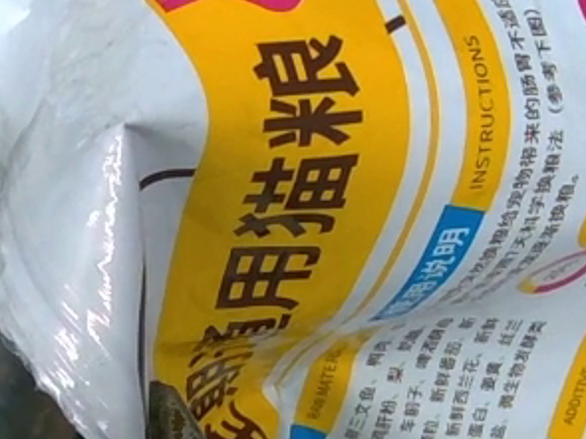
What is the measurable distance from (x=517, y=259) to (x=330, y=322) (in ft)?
0.127

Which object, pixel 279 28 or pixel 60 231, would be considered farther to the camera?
pixel 279 28

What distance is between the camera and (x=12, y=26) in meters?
0.150

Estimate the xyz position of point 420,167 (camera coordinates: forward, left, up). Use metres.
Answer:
(0.150, -0.020, 0.008)

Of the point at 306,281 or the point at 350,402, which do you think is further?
the point at 350,402

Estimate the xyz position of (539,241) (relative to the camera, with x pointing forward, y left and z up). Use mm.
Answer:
(171, -45, -5)

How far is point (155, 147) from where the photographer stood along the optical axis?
4.87 inches

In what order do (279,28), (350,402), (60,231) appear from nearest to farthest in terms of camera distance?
(60,231) → (279,28) → (350,402)

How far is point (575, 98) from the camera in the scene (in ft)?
0.552

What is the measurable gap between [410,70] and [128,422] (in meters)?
0.077

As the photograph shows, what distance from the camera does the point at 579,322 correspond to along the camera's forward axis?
19.3cm

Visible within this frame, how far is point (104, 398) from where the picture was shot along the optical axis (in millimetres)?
105

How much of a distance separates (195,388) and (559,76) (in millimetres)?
86

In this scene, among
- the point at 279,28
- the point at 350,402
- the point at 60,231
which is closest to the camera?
the point at 60,231

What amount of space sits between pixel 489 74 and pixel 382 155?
2.7 centimetres

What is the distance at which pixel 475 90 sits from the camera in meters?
0.156

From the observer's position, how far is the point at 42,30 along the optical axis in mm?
145

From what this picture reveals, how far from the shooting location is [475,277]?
17.1 cm

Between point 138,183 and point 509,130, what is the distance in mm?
72

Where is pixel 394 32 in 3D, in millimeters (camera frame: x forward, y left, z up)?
(150, -16, 30)

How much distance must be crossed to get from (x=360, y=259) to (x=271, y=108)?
34 millimetres

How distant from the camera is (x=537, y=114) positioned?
0.536 feet

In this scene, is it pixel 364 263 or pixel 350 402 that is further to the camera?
pixel 350 402
